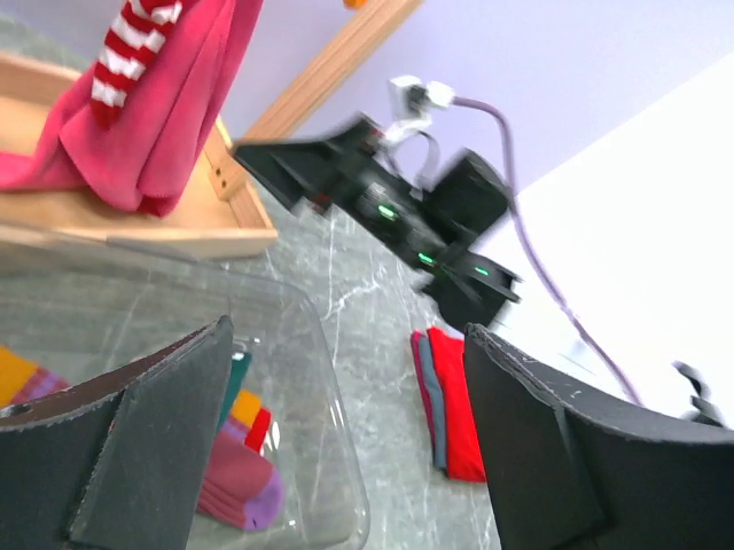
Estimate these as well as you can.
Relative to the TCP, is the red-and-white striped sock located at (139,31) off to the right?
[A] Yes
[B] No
B

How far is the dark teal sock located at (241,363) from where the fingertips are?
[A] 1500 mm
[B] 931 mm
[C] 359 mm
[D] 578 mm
C

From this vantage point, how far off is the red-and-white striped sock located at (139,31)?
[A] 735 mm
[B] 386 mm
B

